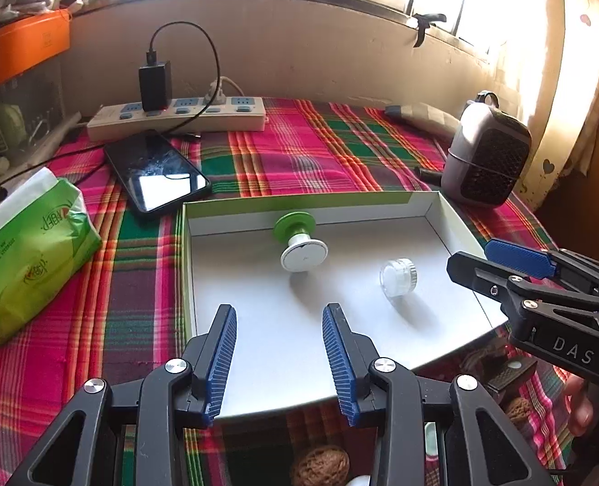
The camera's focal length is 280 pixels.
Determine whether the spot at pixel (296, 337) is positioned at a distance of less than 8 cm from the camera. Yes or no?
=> No
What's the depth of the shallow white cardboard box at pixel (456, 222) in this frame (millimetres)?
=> 241 mm
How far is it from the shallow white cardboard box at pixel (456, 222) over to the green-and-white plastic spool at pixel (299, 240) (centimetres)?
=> 16.1 cm
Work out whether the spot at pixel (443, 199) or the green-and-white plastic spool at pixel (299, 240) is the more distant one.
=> The spot at pixel (443, 199)
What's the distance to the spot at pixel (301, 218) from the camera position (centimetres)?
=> 20.4 cm
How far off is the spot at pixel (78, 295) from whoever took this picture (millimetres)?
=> 157 mm
